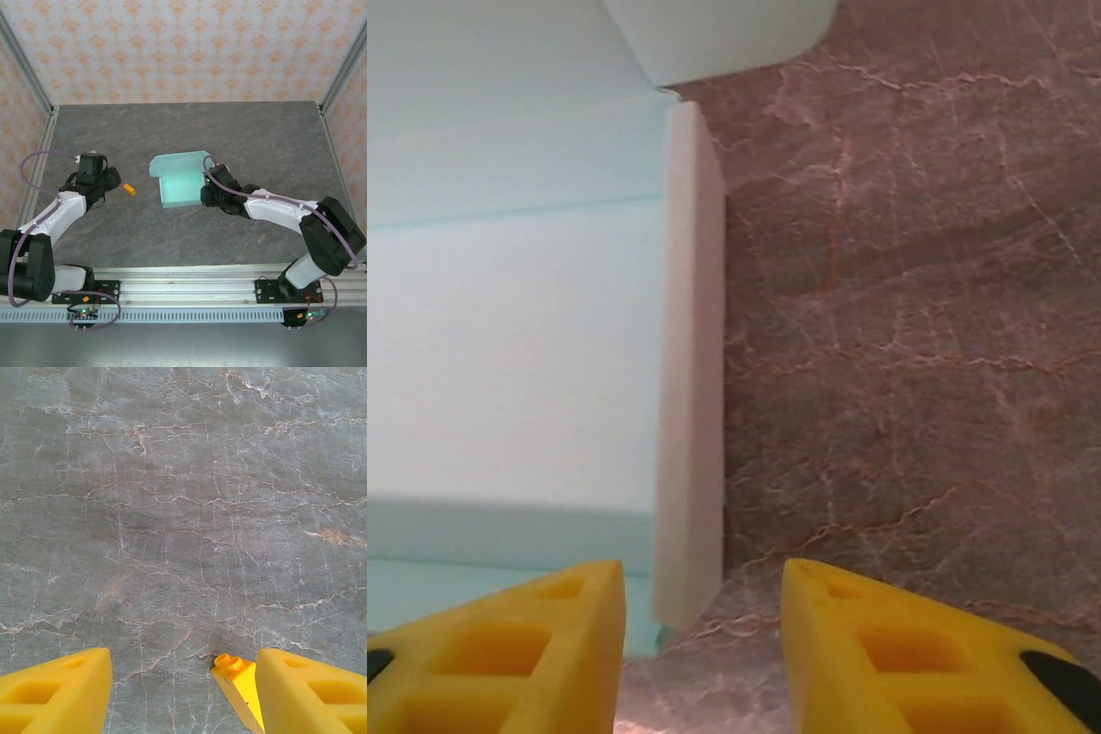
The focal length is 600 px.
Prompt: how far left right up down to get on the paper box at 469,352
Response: 2.6 inches to the left / 0.0 inches up

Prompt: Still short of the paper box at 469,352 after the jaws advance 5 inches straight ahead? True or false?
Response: False

